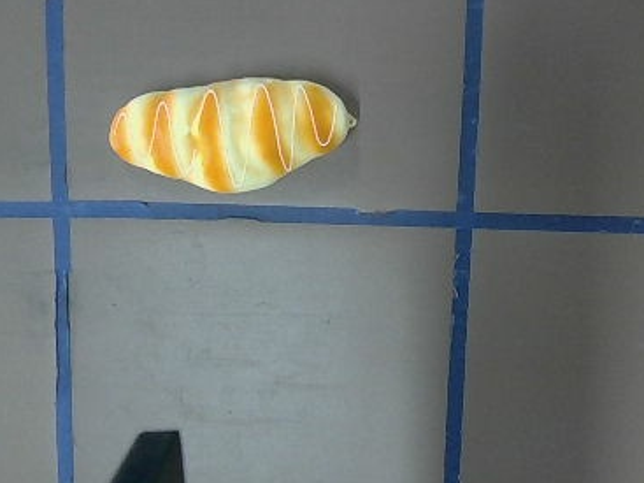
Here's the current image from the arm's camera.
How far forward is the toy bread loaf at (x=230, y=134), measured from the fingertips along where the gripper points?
About 0.295 m, forward only.

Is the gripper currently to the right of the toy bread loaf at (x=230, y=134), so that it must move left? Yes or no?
yes

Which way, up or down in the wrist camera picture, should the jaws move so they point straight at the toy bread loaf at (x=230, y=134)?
The answer is up.

